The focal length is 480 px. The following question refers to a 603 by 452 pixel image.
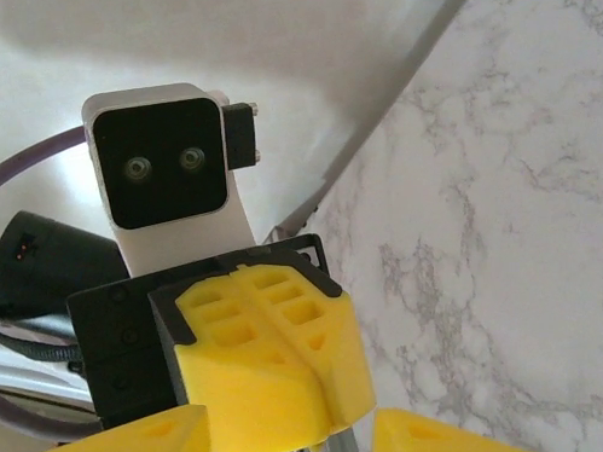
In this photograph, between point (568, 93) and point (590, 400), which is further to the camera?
point (568, 93)

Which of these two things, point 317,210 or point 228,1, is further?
point 317,210

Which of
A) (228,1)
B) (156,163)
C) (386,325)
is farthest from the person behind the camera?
(228,1)

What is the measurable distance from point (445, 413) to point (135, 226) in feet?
0.92

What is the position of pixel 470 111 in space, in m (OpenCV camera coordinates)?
(0.158, -0.106, 0.452)

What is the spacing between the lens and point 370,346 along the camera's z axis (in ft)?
1.45

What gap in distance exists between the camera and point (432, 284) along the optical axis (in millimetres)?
406

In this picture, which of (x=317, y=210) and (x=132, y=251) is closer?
(x=132, y=251)

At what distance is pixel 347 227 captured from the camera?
55.8 cm

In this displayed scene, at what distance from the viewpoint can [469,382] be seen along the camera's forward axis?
33.5cm

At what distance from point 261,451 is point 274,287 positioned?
0.158ft

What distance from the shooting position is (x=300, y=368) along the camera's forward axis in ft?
0.35

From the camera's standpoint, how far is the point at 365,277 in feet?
1.61

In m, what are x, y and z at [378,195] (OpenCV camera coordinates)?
(0.085, -0.034, 0.531)

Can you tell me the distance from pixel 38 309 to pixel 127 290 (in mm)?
83

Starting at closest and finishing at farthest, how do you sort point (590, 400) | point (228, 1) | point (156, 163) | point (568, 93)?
point (156, 163) < point (590, 400) < point (568, 93) < point (228, 1)

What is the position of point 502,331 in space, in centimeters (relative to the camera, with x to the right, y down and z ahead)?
(13.9, 7.3, 33.0)

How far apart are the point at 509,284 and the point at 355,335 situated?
0.828 ft

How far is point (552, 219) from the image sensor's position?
1.089ft

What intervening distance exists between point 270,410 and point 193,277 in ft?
0.24

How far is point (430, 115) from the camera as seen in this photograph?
0.51 meters

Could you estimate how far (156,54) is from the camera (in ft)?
1.86

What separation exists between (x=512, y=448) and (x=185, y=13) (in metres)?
0.58
